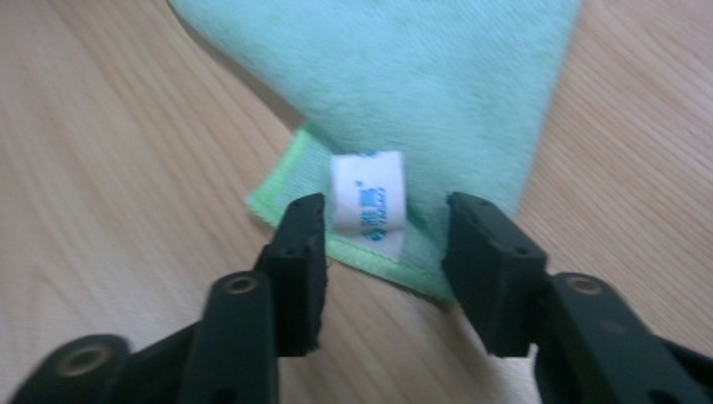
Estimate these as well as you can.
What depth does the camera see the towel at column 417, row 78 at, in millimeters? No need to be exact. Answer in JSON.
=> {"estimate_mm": 124}
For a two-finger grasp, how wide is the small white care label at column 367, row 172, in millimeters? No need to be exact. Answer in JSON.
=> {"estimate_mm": 18}
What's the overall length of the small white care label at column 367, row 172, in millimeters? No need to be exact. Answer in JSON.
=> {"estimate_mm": 27}
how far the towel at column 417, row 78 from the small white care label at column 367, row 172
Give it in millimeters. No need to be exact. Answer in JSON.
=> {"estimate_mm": 45}
